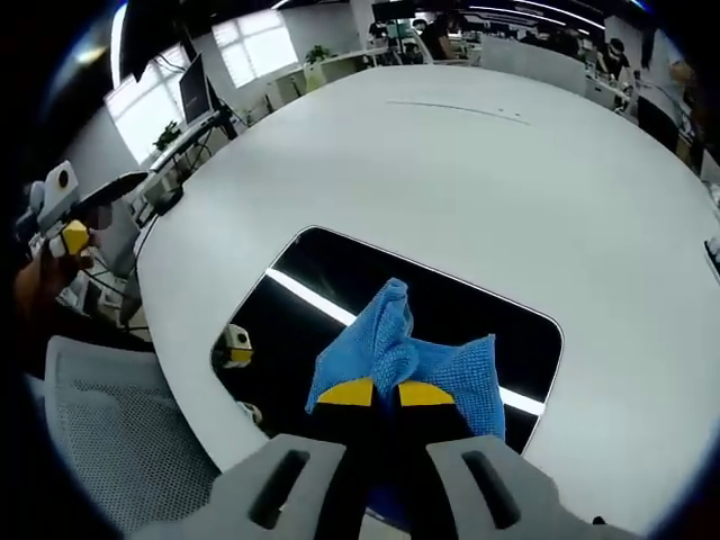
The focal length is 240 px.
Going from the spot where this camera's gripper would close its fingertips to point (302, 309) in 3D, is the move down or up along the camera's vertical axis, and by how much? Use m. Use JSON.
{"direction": "up", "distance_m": 0.028}

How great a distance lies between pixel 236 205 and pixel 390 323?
29.7 centimetres

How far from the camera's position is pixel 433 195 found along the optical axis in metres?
0.211

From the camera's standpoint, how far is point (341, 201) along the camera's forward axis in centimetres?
23.2

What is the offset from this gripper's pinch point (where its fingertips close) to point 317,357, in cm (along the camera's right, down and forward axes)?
(-4.4, -0.4, 0.5)

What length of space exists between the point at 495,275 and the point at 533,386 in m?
0.082

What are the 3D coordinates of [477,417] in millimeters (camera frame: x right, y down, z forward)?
(47, 65, 83)

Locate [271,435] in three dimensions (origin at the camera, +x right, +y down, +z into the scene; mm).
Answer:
(-66, 108, 117)

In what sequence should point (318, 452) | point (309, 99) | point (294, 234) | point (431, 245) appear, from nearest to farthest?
1. point (318, 452)
2. point (431, 245)
3. point (294, 234)
4. point (309, 99)

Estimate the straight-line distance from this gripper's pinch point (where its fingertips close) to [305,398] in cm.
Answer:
5.8

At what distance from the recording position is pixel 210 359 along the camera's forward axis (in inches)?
6.26

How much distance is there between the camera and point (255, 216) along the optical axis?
0.842 feet

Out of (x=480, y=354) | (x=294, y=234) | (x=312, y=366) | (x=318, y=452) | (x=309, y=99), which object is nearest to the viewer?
(x=318, y=452)

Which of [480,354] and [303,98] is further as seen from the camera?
[303,98]

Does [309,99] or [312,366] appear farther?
[309,99]

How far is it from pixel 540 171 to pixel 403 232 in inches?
7.60

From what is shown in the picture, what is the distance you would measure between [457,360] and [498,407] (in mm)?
33

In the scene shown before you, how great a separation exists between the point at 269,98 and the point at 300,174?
4.695 m

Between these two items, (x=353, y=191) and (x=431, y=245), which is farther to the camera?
(x=353, y=191)

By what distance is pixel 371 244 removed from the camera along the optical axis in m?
0.190

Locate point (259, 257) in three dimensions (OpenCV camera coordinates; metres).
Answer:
(-0.111, -0.015, 0.214)

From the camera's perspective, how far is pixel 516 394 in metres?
0.103

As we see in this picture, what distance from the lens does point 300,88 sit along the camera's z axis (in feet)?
10.371

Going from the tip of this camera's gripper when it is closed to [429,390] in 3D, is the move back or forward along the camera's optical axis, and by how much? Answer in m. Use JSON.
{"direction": "back", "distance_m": 0.041}

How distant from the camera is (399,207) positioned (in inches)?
8.25

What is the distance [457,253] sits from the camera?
0.556 ft

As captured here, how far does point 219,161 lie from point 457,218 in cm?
59.5
